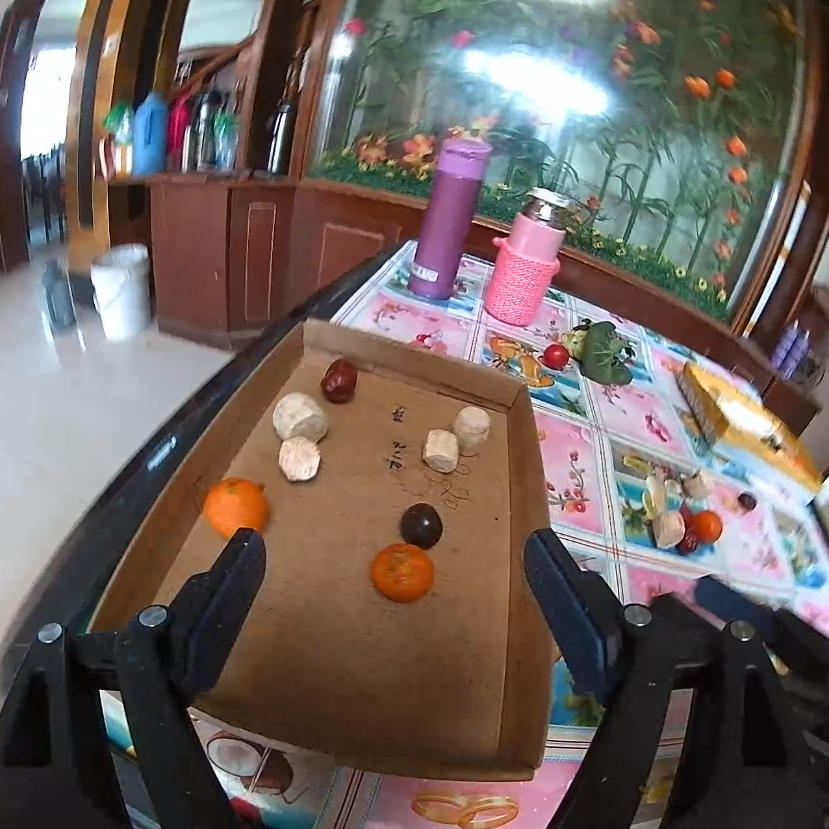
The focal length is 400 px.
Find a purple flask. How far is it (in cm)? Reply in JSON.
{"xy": [464, 158], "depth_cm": 39.7}
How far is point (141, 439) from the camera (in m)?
1.150
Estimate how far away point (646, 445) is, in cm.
37.3
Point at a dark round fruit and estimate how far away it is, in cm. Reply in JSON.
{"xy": [421, 522], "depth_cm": 22.3}
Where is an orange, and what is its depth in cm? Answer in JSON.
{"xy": [403, 569], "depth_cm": 19.1}
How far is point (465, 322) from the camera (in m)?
0.489
